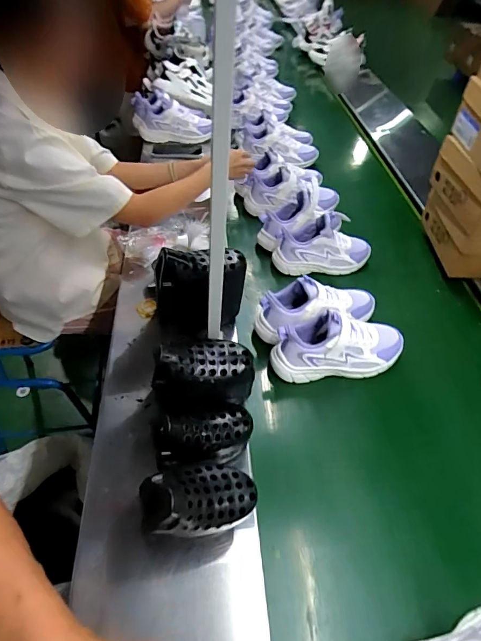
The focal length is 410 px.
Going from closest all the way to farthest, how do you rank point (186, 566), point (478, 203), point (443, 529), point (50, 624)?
point (50, 624)
point (186, 566)
point (443, 529)
point (478, 203)

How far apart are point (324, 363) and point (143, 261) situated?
44.2 cm

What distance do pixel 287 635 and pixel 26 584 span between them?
1.181 feet

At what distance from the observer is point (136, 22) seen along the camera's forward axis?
5.528ft

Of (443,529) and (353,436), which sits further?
(353,436)

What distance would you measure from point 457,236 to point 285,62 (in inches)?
67.11

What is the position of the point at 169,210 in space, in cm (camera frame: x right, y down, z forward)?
(-15.7, -24.5, 91.7)

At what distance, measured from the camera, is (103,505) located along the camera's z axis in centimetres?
56.9

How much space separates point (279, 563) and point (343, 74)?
2.188 metres

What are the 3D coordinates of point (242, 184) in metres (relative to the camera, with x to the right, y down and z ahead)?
(0.006, -0.366, 1.111)

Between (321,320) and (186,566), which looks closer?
(186,566)

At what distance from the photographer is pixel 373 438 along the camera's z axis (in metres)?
0.711

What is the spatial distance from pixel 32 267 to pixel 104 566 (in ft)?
2.241

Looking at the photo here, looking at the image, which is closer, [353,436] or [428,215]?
[353,436]

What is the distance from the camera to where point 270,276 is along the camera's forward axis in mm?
1024

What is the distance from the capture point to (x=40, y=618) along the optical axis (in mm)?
278

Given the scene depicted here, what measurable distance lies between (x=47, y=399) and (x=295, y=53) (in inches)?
79.44

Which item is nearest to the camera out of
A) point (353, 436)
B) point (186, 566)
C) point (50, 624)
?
point (50, 624)

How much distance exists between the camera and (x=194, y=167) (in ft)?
3.463

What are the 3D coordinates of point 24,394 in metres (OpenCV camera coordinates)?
(-0.794, 0.273, 1.517)

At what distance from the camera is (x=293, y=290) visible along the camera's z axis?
0.805m

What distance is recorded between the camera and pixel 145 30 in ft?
5.228

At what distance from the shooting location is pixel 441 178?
3.095 ft
